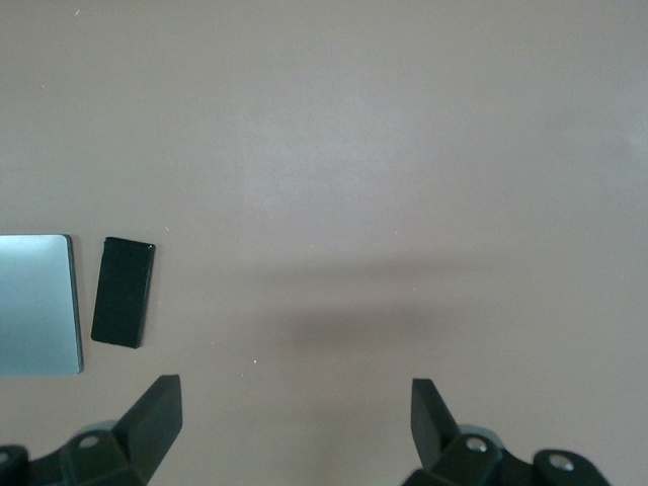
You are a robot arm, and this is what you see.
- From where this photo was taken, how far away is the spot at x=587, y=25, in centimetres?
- Approx. 52.8 centimetres
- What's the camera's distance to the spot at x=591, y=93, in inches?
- Approx. 21.2 inches
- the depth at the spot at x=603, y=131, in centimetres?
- Approx. 54.3 centimetres
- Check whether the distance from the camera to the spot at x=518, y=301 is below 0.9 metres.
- Yep
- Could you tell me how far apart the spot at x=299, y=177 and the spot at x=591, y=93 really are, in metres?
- Approx. 0.423 metres
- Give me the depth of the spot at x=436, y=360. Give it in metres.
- Approx. 0.582 metres
